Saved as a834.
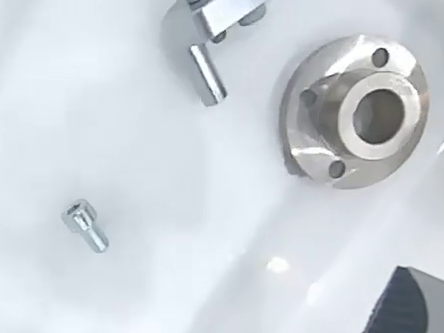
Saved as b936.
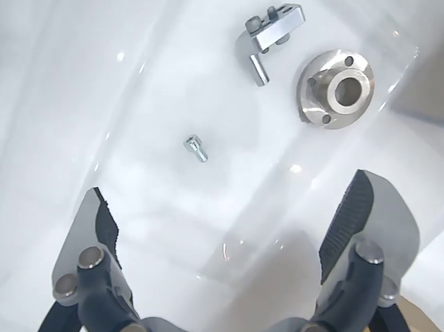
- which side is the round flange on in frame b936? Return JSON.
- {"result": "right"}
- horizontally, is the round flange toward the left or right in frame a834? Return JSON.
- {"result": "right"}
